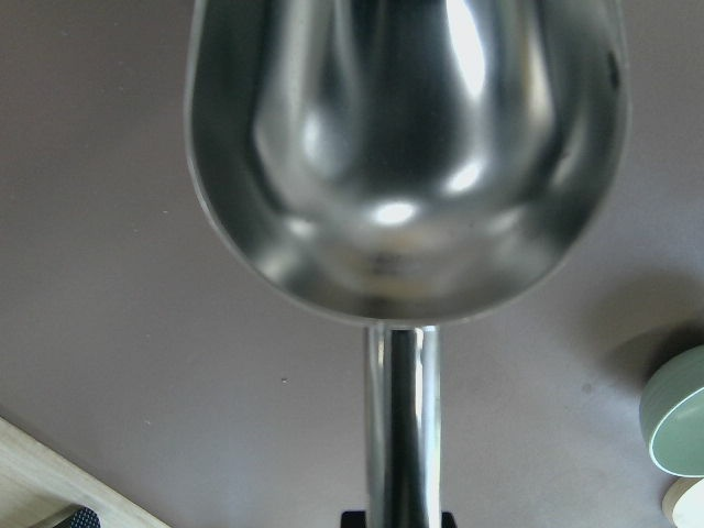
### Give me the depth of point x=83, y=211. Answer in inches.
12.7 inches from the camera.

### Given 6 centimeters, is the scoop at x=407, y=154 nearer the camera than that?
no

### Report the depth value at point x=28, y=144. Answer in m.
It's about 0.297 meters away.

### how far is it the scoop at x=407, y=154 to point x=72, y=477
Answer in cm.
I get 47.1 centimeters.

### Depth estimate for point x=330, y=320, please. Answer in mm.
That's 384 millimeters.

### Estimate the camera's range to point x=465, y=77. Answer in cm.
Depth: 12.4 centimeters.

